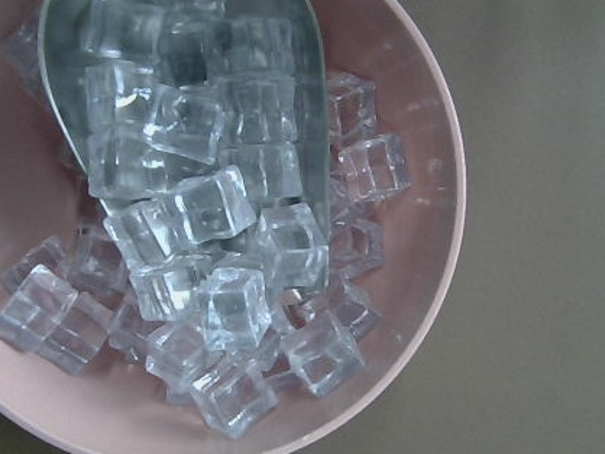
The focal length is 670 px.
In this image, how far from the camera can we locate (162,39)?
24.1 centimetres

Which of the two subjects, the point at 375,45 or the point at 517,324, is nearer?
the point at 375,45

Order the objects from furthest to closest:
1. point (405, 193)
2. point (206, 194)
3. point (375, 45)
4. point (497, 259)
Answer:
point (497, 259)
point (405, 193)
point (375, 45)
point (206, 194)

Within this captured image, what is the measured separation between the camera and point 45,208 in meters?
0.298

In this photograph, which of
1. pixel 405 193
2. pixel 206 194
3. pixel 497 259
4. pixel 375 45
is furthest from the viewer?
pixel 497 259

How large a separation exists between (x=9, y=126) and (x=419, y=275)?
17.7cm

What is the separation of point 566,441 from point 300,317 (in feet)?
0.549

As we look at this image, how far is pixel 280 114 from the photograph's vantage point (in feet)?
0.798

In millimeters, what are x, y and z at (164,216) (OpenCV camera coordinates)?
(-50, -4, 239)

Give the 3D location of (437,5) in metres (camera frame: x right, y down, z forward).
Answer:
(0.066, -0.109, 0.334)

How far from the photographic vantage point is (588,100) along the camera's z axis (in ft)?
1.107

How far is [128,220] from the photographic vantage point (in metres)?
0.241

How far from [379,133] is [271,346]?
0.324 feet

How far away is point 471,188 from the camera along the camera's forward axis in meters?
0.334

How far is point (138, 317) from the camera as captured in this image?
26.3cm

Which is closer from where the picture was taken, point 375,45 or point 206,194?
point 206,194

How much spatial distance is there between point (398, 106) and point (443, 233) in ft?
0.183

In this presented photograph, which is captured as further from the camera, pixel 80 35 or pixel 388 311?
pixel 388 311

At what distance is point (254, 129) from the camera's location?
242 mm

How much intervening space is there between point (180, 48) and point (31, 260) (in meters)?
0.105

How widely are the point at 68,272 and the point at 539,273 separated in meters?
0.224

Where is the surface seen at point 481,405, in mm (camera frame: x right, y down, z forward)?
(90, 90, 335)

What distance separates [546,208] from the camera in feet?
1.103
